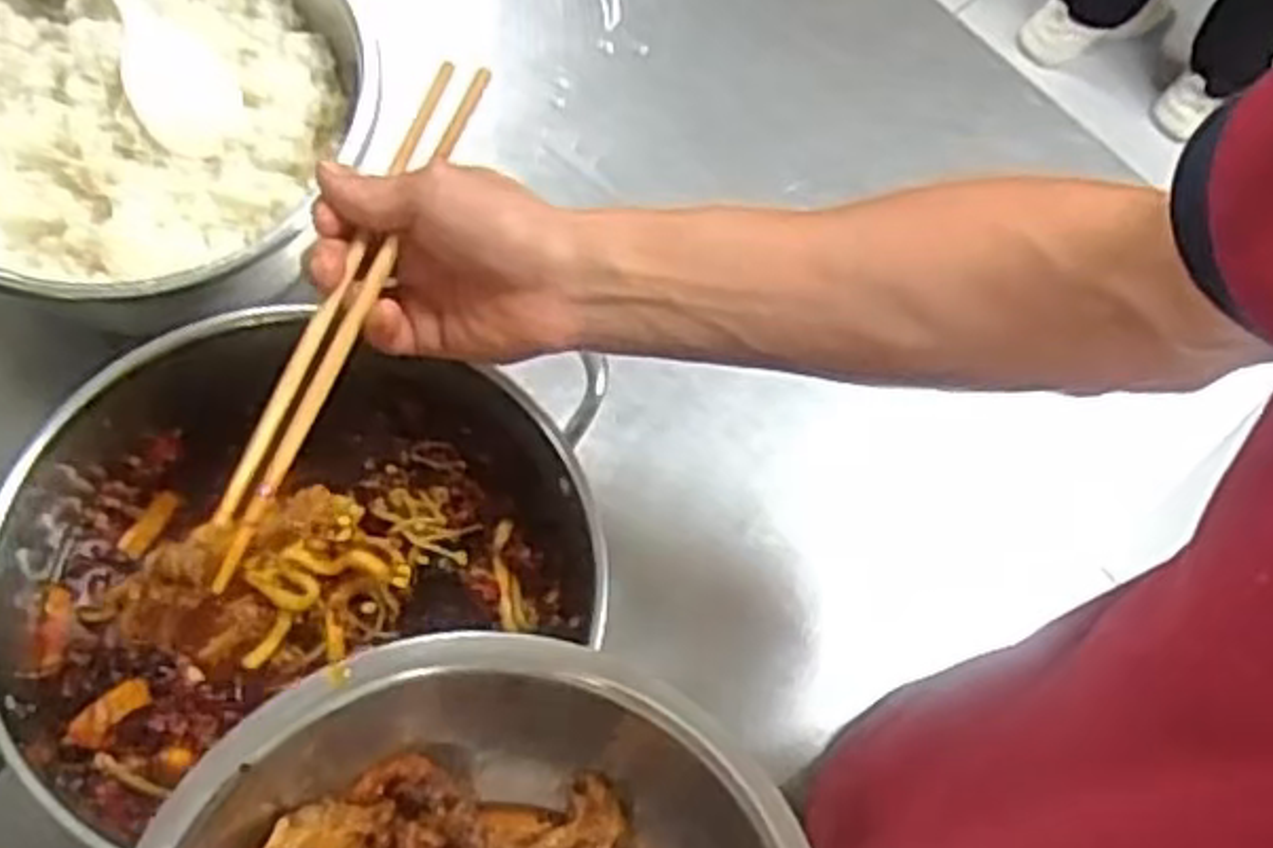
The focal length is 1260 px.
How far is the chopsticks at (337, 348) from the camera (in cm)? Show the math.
Opposite edges: (475, 69), (213, 586)
Actual span ~ 24.6 cm
Apparent span = sqrt((475 - 213)**2 + (586 - 69)**2) = 580 px
Depth = focal length * actual span / apparent span = 1260 * 24.6 / 580 = 53.4 cm
